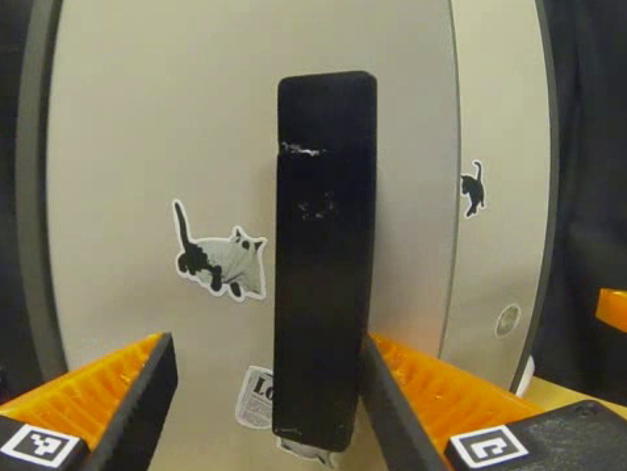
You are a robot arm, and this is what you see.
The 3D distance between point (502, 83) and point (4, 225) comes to 65.7 centimetres.
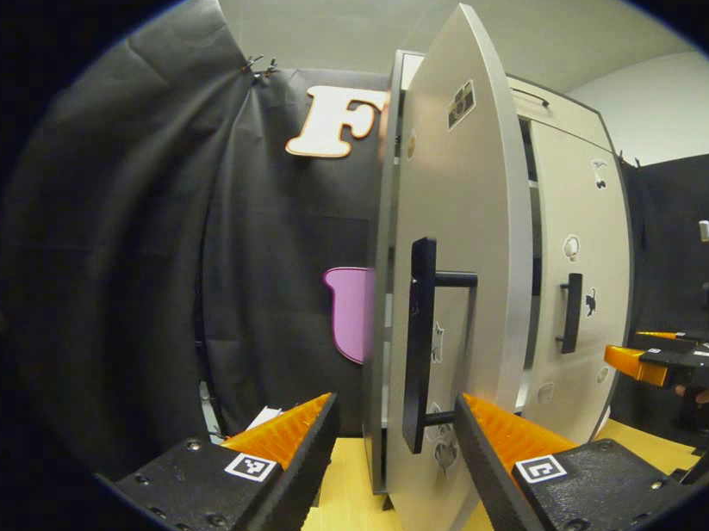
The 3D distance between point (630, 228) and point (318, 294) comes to 73.7 centimetres.
